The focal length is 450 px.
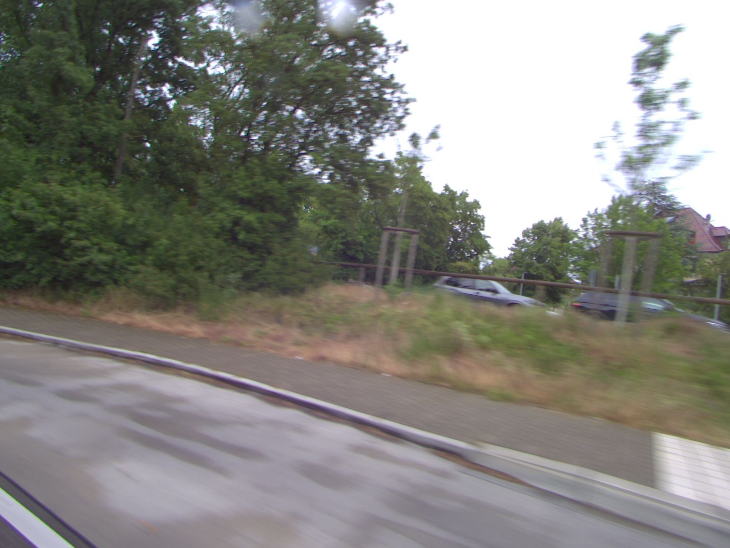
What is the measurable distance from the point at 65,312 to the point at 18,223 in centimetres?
235

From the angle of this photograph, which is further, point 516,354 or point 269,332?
point 269,332

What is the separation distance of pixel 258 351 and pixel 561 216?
2256 inches

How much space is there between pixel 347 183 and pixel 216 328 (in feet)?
22.3

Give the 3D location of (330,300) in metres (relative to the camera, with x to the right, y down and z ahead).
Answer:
(-0.88, 0.64, 11.41)

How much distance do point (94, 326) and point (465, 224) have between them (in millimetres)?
39758

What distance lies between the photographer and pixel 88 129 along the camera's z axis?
11.8 metres

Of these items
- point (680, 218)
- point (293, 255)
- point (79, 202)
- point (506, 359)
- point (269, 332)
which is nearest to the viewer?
point (506, 359)

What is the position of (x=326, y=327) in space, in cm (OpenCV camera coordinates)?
(-84, 114, 988)

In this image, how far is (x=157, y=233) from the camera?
37.9 feet

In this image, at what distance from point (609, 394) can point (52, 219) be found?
1167 cm

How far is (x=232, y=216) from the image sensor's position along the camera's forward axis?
11642 millimetres

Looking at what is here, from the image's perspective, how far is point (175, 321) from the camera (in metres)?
9.72

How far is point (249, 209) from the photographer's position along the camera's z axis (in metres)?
12.5

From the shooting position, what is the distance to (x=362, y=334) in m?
9.51

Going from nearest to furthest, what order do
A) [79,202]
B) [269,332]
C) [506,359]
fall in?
[506,359] < [269,332] < [79,202]

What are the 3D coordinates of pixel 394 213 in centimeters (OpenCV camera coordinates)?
(241, -469, 3622)

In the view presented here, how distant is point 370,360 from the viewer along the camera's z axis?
27.5 ft

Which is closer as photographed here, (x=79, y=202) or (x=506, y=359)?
(x=506, y=359)

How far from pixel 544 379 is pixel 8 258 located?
37.7 ft

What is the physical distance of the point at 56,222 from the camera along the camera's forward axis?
1027cm

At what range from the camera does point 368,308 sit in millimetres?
10790
